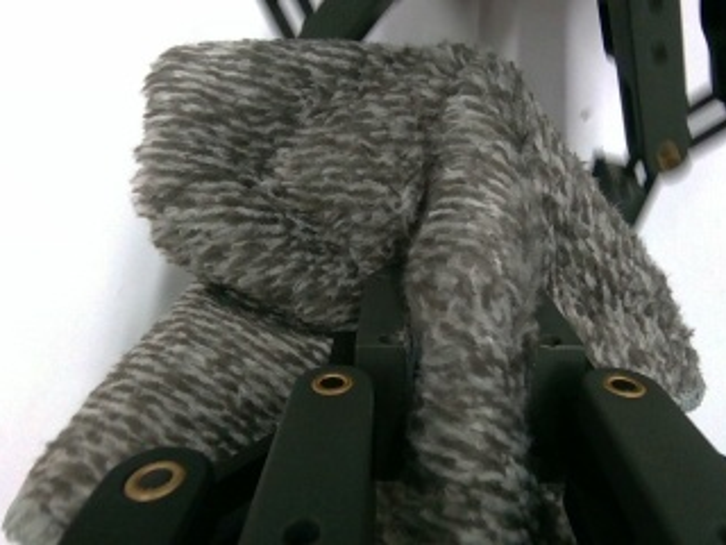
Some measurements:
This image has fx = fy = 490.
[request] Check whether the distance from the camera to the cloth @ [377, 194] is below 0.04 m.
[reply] nope
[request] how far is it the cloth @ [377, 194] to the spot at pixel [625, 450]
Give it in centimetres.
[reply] 5.6 cm
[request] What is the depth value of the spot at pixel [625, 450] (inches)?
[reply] 2.2 in
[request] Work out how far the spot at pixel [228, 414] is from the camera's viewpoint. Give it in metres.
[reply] 0.087 m
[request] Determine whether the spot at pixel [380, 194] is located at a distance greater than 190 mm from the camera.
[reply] nope
